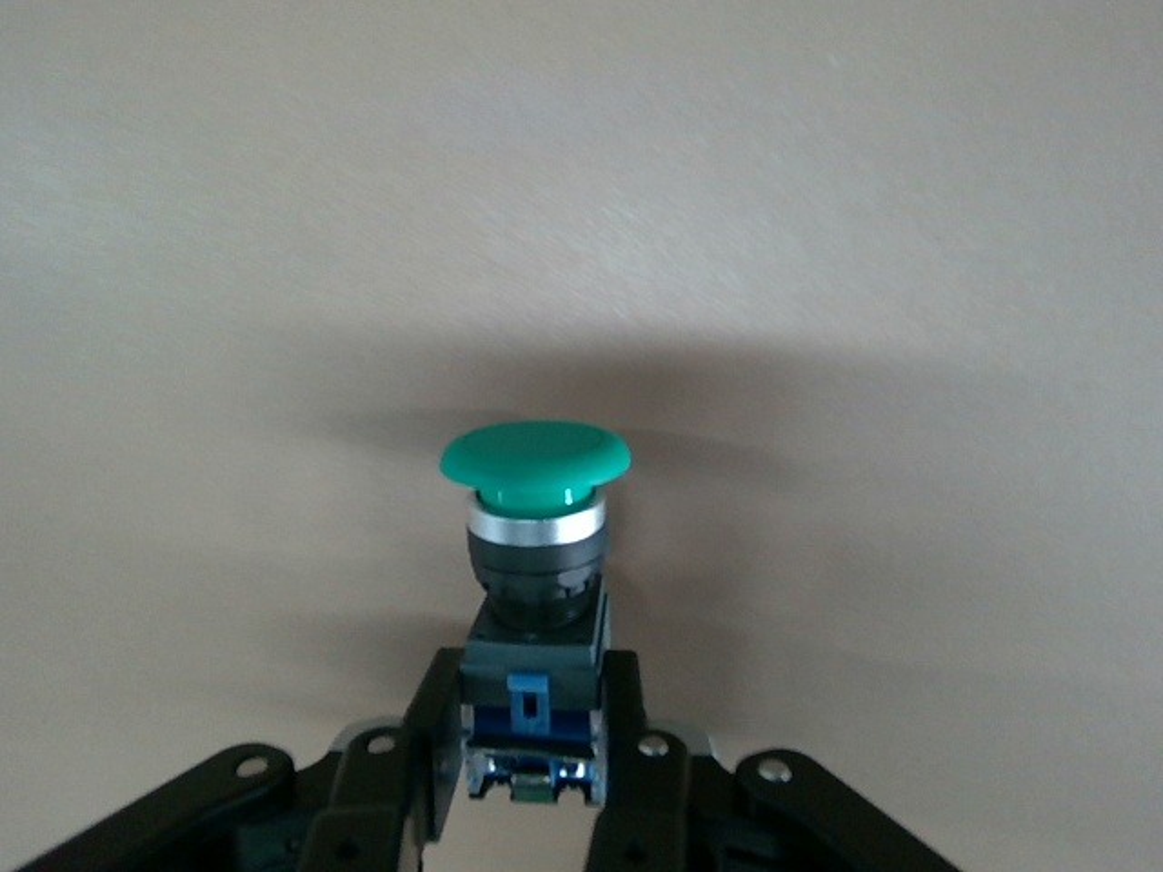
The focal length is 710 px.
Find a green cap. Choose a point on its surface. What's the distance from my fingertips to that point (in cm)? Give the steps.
Where the fingertips would meet: at (539, 694), depth: about 16.4 cm
Green cap: at (527, 467), depth: about 13.5 cm
Ahead = object depth - fingertip depth = 13.5 - 16.4 = -2.9 cm
Right of the fingertips: about 0.0 cm
Down from the fingertips: about -5.4 cm
Distance = sqrt(ahead^2 + right^2 + down^2) = sqrt((-2.9)^2 + 0.0^2 + (-5.4)^2) = 6.1 cm
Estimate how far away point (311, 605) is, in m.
0.191
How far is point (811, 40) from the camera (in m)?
0.157
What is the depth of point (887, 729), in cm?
18.0
